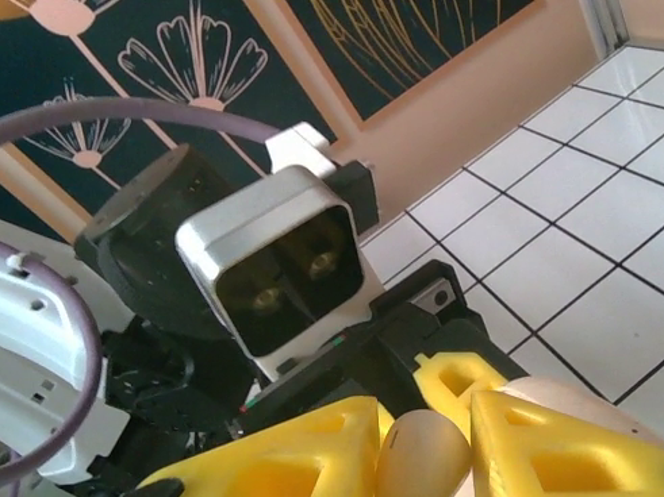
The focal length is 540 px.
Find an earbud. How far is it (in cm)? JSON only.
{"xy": [425, 461], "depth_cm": 8.4}
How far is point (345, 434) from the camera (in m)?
0.075
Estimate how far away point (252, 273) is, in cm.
13.4
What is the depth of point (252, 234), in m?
0.133
